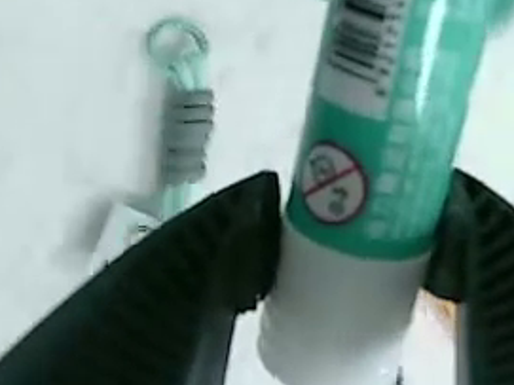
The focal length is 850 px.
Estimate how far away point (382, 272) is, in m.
0.126
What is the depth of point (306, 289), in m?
0.127
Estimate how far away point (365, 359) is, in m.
0.132
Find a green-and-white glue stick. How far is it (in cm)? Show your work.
Pixel: (412, 0)
Edges: (323, 42), (473, 76)
Size in pixels = √((473 − 323)² + (76 − 42)²) = 154 px
Physical size ≈ 2.1 cm
Distance = focal length × physical size / size in pixels = 850 × 2.1 / 154 = 11.6 cm
